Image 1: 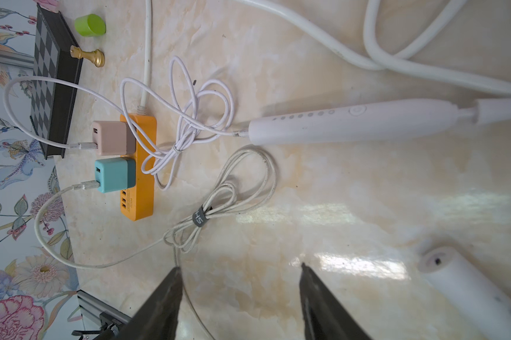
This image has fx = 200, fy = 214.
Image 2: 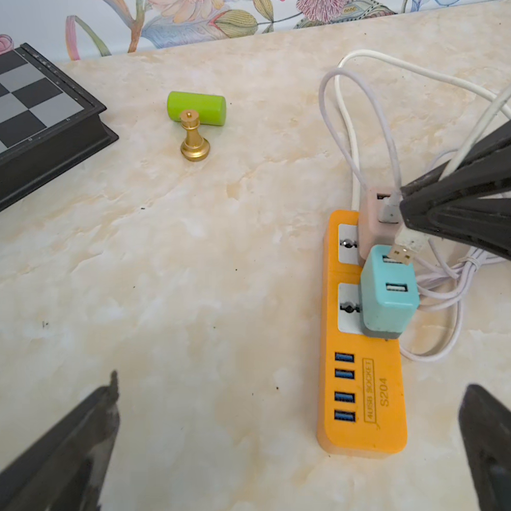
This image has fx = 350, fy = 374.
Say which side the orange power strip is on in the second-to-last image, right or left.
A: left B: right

A

